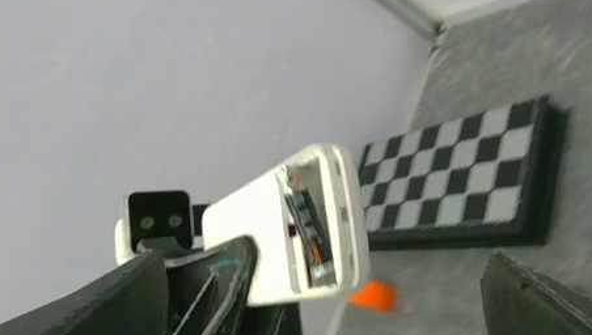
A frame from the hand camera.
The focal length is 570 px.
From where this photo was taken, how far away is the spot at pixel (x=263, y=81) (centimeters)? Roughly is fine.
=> Depth: 81 centimeters.
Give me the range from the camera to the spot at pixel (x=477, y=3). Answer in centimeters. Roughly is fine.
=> Roughly 83 centimeters.
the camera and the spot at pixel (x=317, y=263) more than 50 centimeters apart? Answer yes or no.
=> no
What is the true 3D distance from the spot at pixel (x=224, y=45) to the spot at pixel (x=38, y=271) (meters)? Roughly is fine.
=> About 0.37 meters apart.
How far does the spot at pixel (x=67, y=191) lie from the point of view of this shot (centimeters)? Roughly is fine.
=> Maybe 69 centimeters.
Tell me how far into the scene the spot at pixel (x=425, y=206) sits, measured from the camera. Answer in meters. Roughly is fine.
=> Close to 0.67 meters.
